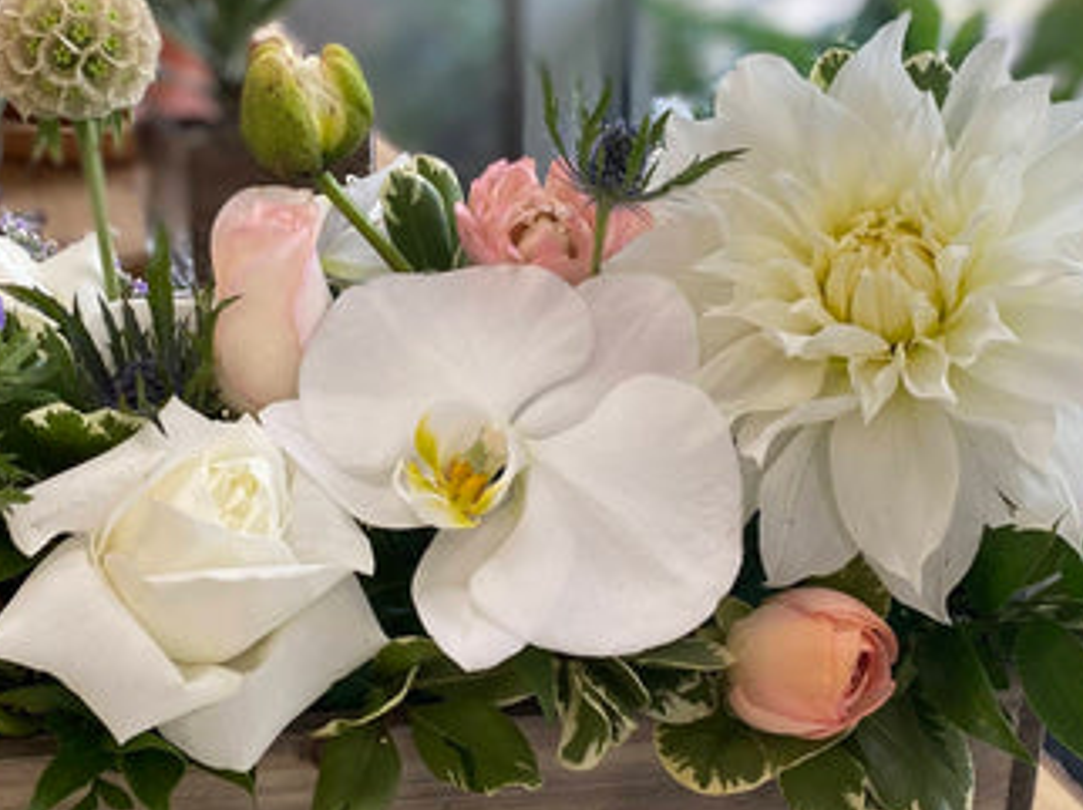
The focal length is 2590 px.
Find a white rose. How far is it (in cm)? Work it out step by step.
Position in the image: (190, 586)
Edge pixels: (15, 539), (378, 626)
Size in pixels = sqrt((378 - 15)^2 + (626 - 539)^2) = 373 px
True size ≈ 9.3 cm
Distance from the camera = focal length * true size / size in pixels = 2590 * 9.3 / 373 = 64.6 cm
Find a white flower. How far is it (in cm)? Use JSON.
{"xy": [926, 307], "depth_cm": 65.2}
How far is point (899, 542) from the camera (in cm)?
65.7
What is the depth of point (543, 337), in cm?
67.6
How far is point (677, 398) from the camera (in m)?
0.662
